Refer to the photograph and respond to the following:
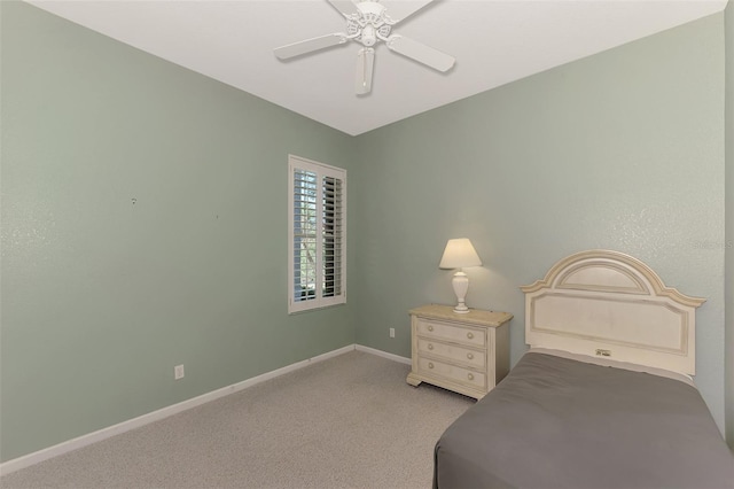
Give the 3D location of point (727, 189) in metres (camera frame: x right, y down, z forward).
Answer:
(2.23, -0.34, 2.02)

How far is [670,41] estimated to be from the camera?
2.25 m

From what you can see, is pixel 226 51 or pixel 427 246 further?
pixel 427 246

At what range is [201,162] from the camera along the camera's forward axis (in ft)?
9.11

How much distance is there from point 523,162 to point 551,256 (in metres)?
0.85

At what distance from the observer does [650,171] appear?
230 centimetres

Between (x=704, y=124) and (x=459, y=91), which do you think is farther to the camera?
(x=459, y=91)

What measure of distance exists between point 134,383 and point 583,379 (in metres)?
2.98

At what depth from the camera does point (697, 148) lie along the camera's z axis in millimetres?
2156

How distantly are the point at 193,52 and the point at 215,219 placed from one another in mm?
1300

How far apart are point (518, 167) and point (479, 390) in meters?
1.94

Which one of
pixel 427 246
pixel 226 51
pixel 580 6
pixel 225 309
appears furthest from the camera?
pixel 427 246

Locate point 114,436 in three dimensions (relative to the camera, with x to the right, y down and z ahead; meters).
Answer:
(-1.74, 1.32, 2.26)

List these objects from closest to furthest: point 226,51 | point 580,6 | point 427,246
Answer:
point 580,6, point 226,51, point 427,246

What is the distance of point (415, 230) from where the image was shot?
11.9 ft

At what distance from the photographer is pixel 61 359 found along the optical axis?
210cm

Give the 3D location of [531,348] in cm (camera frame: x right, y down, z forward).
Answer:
(130, 82, 259)

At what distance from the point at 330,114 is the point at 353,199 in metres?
1.06

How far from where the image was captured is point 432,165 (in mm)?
3484

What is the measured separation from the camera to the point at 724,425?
2.12m

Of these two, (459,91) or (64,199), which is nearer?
(64,199)

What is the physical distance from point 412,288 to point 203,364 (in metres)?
2.15

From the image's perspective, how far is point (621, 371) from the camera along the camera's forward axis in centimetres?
199
